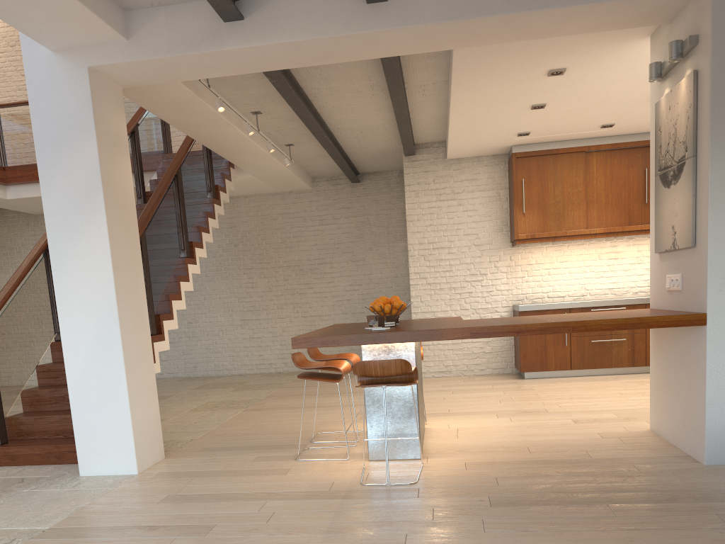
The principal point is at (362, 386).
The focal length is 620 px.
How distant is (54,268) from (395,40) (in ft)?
8.96

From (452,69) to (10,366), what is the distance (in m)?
4.30

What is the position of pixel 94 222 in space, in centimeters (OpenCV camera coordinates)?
(-181, -111, 416)

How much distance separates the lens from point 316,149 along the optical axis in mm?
7861

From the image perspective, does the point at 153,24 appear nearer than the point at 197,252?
Yes

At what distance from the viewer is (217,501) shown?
3.67 meters

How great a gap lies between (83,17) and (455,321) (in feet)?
9.86

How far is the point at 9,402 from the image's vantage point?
513 cm

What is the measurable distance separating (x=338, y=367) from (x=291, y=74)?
8.52 ft

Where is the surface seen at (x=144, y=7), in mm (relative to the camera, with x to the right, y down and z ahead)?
(-1375, -2396, 3897)

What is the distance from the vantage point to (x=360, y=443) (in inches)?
193

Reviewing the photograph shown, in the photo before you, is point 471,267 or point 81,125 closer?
point 81,125

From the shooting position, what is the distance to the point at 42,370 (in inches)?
219

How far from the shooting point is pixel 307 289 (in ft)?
32.6

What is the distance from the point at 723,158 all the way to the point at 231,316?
25.9 ft

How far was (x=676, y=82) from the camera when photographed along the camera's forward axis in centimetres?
389

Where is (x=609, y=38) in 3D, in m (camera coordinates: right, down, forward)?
(1.72, -2.43, 4.31)

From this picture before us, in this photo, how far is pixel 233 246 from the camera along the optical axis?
9977mm

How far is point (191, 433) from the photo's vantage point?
5.71 meters

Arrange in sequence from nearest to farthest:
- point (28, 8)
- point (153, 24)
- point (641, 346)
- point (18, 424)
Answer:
point (28, 8) → point (153, 24) → point (18, 424) → point (641, 346)

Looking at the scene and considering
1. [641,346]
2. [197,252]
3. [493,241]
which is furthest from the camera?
[493,241]

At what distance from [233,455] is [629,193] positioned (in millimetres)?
5658

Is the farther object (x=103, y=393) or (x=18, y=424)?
(x=18, y=424)
